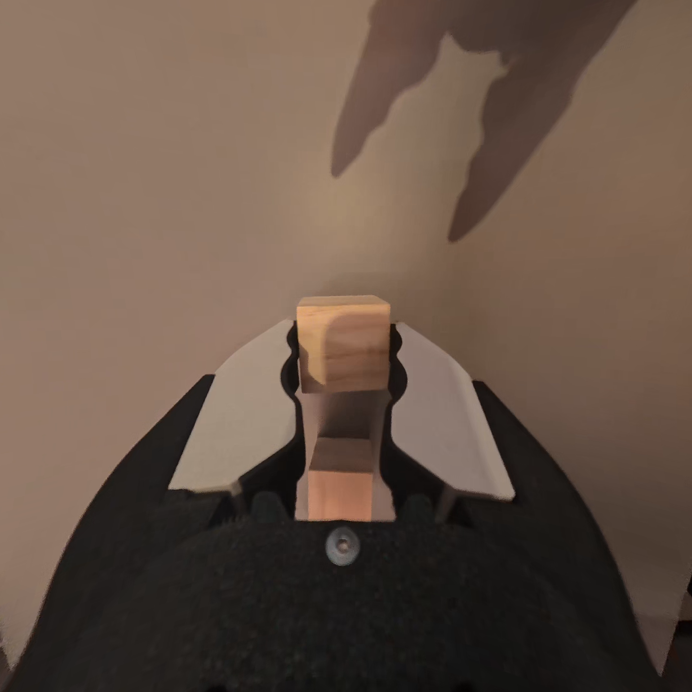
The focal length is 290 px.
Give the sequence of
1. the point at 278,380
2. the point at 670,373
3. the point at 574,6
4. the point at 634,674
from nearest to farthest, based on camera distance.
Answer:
the point at 634,674 → the point at 278,380 → the point at 574,6 → the point at 670,373

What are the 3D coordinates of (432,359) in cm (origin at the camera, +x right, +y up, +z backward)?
(3.0, -0.5, -10.1)

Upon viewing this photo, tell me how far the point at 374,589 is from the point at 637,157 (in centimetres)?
24.4

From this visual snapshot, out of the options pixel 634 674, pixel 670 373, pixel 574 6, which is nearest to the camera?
pixel 634 674

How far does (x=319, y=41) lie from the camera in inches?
6.22

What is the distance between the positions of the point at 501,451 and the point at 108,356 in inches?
9.58

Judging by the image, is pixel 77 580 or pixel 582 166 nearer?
pixel 77 580

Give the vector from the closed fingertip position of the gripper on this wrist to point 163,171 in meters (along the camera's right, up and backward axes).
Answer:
(-0.109, 0.096, -0.032)

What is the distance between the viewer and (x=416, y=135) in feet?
0.543

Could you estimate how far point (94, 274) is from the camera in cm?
19.1

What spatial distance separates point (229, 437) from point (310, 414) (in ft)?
0.447

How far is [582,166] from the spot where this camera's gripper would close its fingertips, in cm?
16.5

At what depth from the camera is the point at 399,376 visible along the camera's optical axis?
98mm

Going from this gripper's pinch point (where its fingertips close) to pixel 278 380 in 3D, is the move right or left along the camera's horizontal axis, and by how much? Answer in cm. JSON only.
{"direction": "left", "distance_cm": 2.0}

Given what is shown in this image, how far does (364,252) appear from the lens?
181 mm

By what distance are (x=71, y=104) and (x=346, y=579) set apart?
27.0 centimetres

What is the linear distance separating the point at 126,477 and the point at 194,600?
0.109 feet

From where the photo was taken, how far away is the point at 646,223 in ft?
0.555

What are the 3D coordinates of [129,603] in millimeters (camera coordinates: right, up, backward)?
(-32, -38, -42)

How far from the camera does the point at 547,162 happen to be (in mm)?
165

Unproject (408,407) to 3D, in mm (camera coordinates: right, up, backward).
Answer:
(17, -17, -81)

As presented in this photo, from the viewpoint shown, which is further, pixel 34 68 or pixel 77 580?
pixel 34 68

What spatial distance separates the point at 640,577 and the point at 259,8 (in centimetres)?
45.3

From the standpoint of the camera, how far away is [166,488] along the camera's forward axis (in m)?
0.061

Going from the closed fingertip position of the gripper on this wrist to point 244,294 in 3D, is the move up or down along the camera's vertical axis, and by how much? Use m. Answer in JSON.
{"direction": "up", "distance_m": 0.024}

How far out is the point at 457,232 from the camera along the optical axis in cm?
17.6

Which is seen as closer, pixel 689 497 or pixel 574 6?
pixel 574 6
